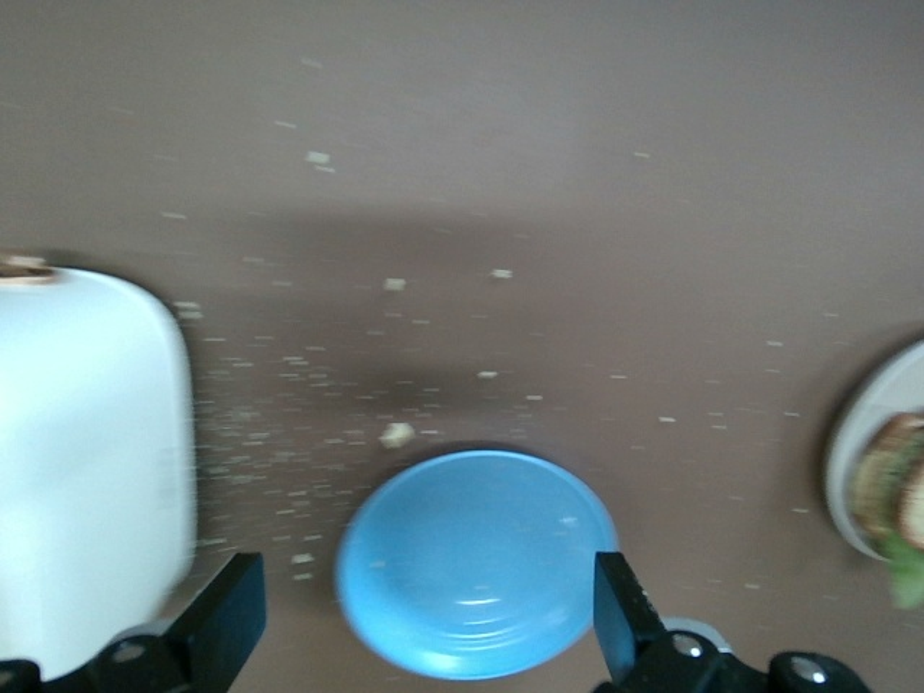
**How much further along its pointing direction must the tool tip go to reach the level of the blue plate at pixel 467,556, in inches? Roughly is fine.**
Around 10 in.

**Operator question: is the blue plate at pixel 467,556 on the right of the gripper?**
Yes.

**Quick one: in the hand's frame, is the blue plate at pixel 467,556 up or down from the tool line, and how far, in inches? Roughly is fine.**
4 in down.

